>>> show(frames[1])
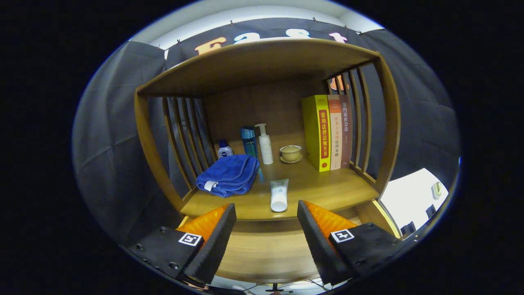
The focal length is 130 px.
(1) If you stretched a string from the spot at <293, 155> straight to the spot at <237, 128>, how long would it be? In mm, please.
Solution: Approx. 278 mm.
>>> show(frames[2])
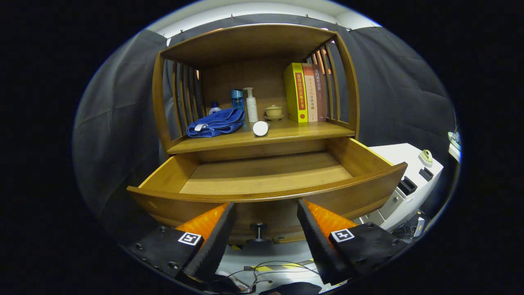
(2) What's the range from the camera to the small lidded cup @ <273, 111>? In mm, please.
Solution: Approx. 572 mm.
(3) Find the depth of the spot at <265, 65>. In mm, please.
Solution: Approx. 537 mm.
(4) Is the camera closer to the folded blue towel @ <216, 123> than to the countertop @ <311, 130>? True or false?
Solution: False.
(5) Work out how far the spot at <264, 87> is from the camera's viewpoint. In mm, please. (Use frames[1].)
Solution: Approx. 500 mm.
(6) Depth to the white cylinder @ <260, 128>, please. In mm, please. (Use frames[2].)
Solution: Approx. 346 mm.
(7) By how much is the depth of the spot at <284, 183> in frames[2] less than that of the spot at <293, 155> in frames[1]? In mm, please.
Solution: 190 mm.
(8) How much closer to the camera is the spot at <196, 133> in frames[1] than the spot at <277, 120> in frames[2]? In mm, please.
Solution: 83 mm.
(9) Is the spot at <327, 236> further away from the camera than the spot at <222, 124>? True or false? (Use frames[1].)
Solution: False.
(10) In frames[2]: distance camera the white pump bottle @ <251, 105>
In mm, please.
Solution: Approx. 575 mm.
